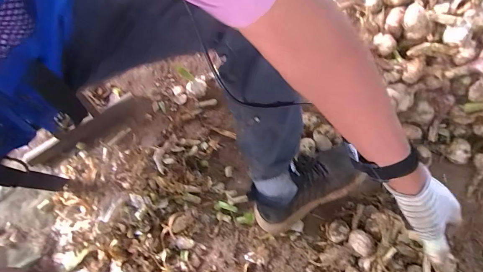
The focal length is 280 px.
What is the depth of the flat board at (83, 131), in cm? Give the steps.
Endpoints: (34, 165), (148, 98)
Physical span ≈ 31.7 cm
Span in the image = √((148 - 34)² + (165 - 98)²) = 132 px
Depth = focal length · physical span / span in the image = 280 · 31.7 / 132 = 67.2 cm
